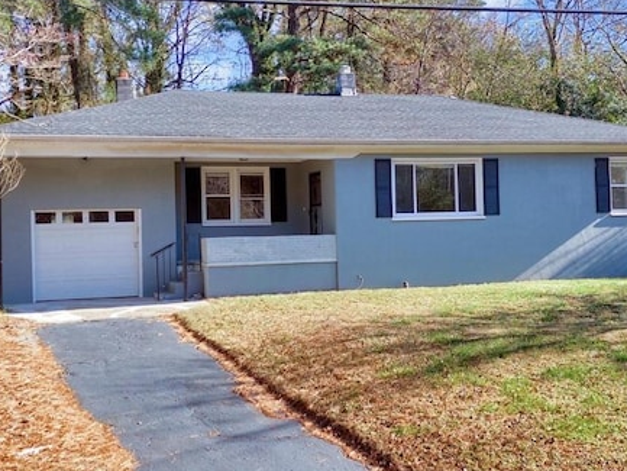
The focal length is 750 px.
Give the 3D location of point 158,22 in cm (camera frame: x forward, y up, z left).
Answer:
(2842, 802, 585)

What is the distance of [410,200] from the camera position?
15.1 meters

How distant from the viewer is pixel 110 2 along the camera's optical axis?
26.5 metres

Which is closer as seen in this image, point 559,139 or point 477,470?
point 477,470

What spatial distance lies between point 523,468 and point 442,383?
71.0 inches

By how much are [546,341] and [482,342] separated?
648 millimetres

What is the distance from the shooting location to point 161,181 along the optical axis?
14.3 m

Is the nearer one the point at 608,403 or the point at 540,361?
the point at 608,403

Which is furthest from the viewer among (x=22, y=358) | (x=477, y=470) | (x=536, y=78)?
(x=536, y=78)

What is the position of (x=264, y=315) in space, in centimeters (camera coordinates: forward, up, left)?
(1068, -115, 71)

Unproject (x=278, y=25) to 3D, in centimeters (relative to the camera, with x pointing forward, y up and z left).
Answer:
(3028, 841, 140)

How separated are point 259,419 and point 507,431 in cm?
209

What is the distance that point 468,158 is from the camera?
605 inches

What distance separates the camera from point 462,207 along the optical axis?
15.4 meters

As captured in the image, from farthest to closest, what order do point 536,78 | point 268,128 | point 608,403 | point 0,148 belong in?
1. point 536,78
2. point 268,128
3. point 0,148
4. point 608,403

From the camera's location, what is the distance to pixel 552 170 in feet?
52.1

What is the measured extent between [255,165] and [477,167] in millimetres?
4665

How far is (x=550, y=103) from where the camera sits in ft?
87.4

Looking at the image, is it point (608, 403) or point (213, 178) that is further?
point (213, 178)

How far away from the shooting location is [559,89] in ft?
86.0

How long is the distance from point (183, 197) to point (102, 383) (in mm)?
6128

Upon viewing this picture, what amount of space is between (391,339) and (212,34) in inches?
983

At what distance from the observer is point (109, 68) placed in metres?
28.7
